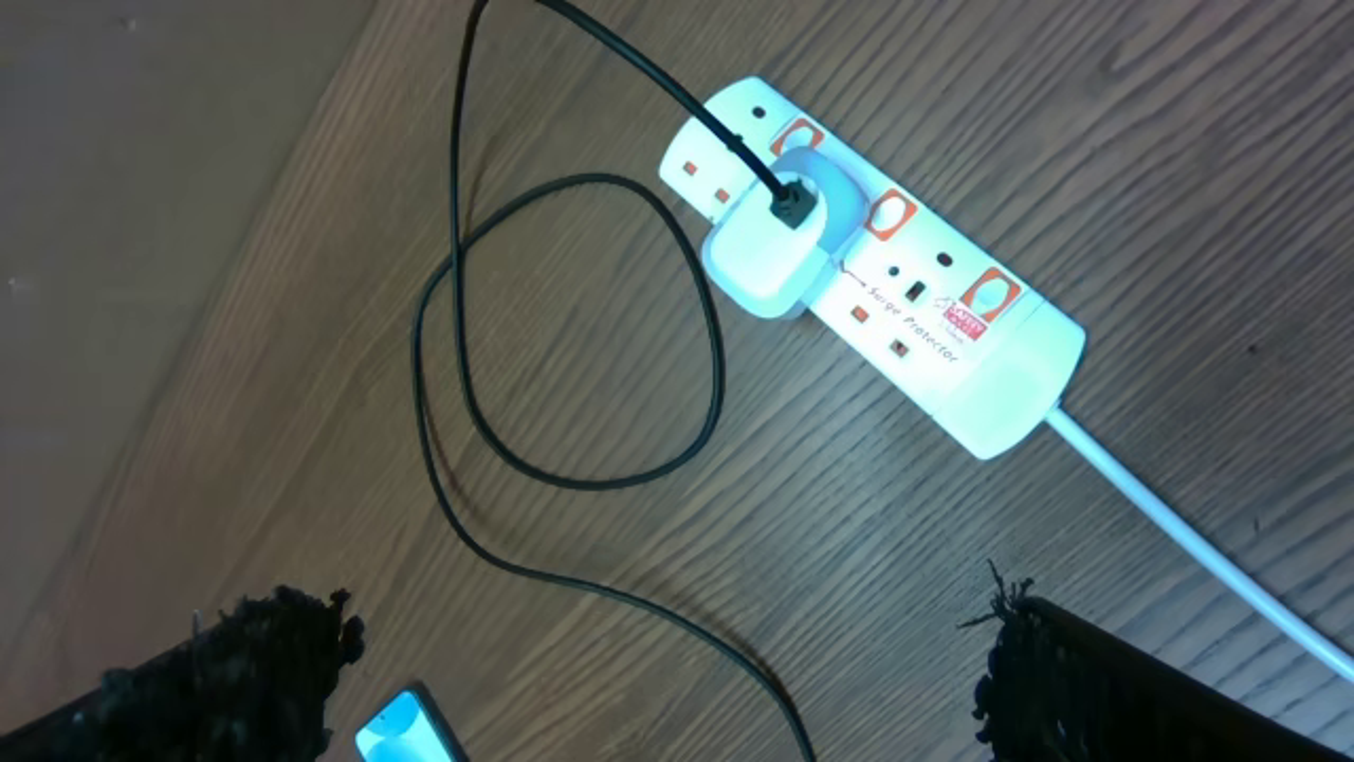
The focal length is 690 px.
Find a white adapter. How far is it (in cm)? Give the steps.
Location: (961, 335)
Edges: (977, 456), (1076, 327)
Apparent span = sqrt((1076 - 977)^2 + (456 - 327)^2) = 163 px
Physical span ≈ 6.4 cm
Distance = focal length * physical span / apparent span = 690 * 6.4 / 163 = 27.1 cm
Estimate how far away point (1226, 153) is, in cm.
26.2
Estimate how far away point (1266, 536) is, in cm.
26.0
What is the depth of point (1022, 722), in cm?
8.9
